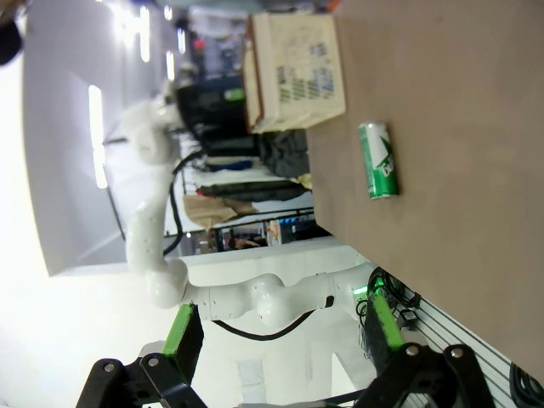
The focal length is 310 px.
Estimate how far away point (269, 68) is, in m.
0.628
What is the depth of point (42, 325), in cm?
153.8
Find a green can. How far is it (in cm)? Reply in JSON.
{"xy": [379, 159], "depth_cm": 49.0}
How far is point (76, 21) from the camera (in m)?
2.019
